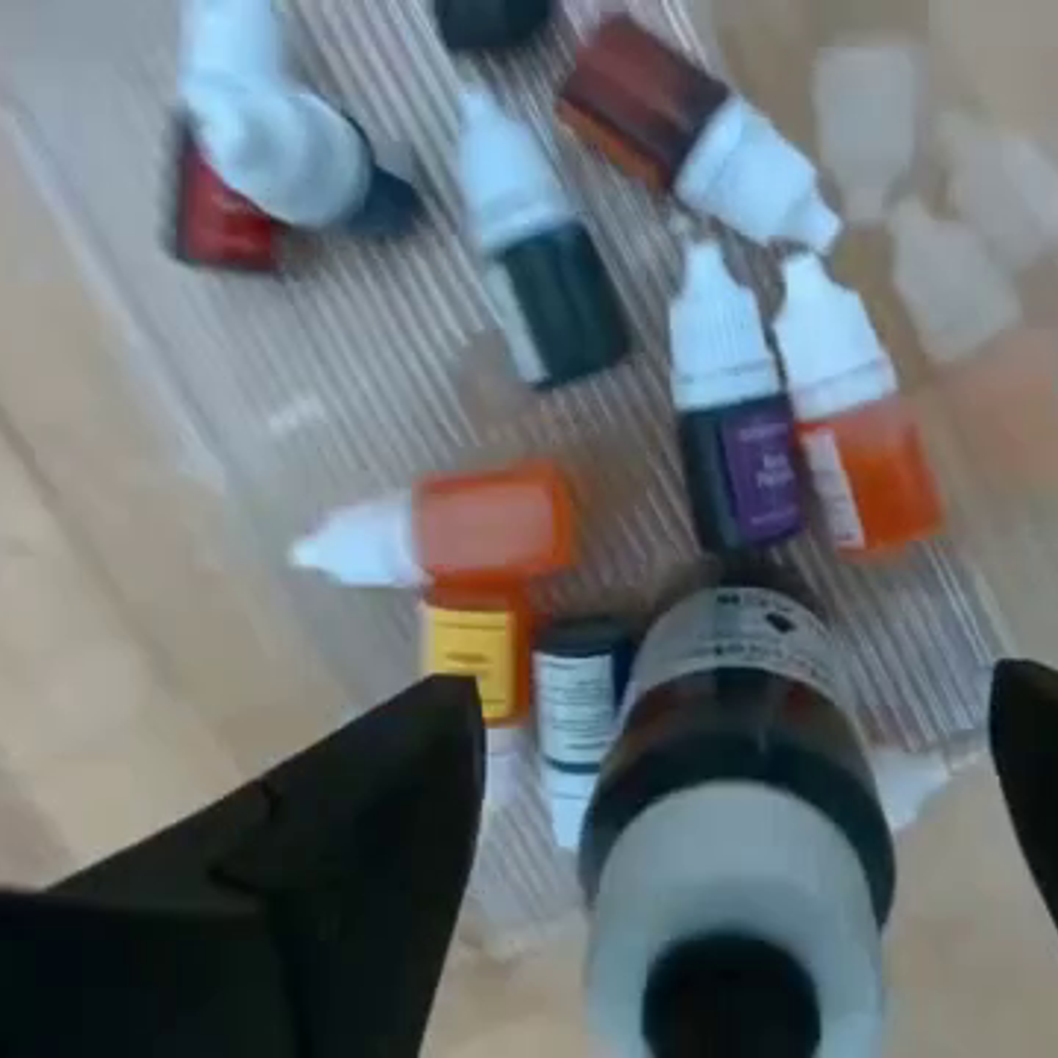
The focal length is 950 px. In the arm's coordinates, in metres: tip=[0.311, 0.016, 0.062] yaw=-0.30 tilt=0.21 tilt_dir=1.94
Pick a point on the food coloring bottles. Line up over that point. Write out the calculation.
Food coloring bottles: at (677, 351)
Spot straight below the gripper: (747, 696)
Error right in the image ≈ -0.013 m
Error up in the image ≈ 0.039 m
Image right, in the arm's axes = (cos(yaw), sin(yaw)) = (cos(-0.30), sin(-0.30)) = (0.955, -0.296)
Image up, in the arm's axes = (-sin(yaw), cos(yaw)) = (0.296, 0.955)
Move = error right * image right + error up * image up = -0.013 * (0.955, -0.296) + 0.039 * (0.296, 0.955) = (-0.001, 0.041) m
Goal = tip + move = (0.311, 0.016) + (-0.001, 0.041) = (0.310, 0.057) m
Length of the move = sqrt((-0.001)^2 + 0.041^2) = 0.041 m
Lined up to begin with (within 0.02 m)? 0.041 >= 0.02, so no
